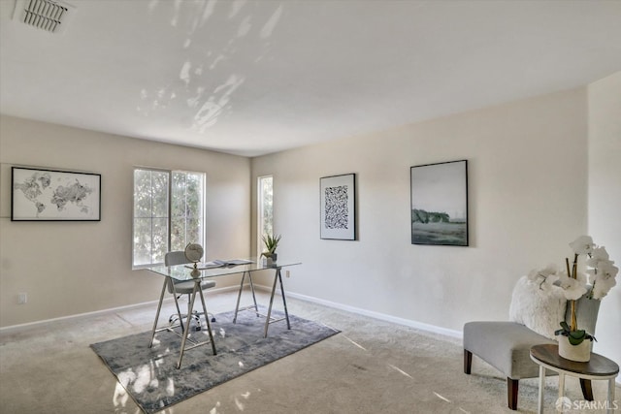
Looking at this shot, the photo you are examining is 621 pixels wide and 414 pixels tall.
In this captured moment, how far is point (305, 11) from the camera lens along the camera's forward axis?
5.94ft

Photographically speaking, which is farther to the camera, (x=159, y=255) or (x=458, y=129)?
(x=159, y=255)

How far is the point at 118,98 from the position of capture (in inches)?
122

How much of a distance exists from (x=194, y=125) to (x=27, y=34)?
6.68 ft

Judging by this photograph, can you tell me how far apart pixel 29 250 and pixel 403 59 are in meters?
4.47

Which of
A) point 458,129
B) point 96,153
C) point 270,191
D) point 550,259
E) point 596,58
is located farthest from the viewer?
point 270,191

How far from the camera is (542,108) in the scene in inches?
120

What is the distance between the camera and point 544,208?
3.02m

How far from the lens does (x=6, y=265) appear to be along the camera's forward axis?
12.0 feet

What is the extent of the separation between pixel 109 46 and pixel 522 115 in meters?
3.52

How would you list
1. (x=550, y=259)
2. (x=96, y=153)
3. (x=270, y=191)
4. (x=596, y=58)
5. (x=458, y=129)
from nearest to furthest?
(x=596, y=58), (x=550, y=259), (x=458, y=129), (x=96, y=153), (x=270, y=191)

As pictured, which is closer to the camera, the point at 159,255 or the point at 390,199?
the point at 390,199

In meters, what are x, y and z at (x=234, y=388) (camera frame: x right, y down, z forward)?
(-0.58, 1.37, 2.48)

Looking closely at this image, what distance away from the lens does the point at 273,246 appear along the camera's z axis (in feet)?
13.2

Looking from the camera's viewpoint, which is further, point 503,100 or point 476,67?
point 503,100

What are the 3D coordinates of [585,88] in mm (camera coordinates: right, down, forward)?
(2384, -1026, 2842)

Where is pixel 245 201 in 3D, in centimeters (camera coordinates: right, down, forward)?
(-120, -11, 602)

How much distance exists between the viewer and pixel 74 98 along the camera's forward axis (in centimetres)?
311

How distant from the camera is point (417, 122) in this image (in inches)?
153

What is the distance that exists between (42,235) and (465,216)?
4.84 m

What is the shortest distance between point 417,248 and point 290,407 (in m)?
2.30

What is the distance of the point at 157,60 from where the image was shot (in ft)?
7.75

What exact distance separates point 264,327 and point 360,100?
8.87 feet
